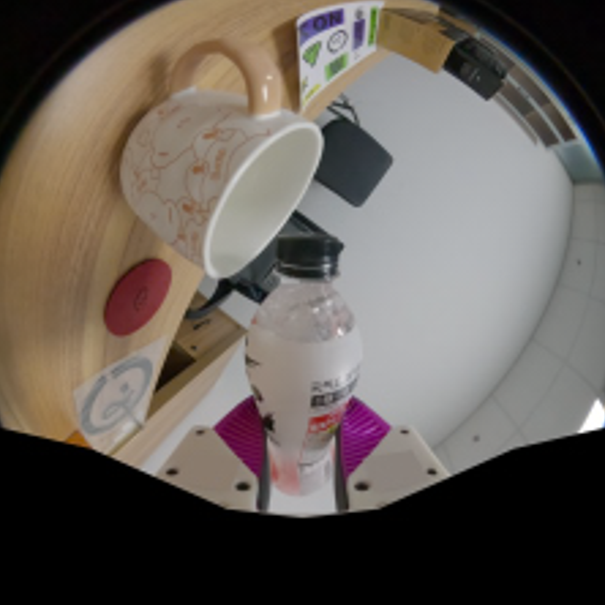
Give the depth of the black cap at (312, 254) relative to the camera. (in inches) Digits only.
3.6
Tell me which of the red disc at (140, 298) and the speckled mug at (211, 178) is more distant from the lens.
red disc
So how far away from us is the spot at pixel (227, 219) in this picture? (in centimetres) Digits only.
14.4
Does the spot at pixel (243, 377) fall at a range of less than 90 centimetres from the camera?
No.
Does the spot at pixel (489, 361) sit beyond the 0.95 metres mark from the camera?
Yes.
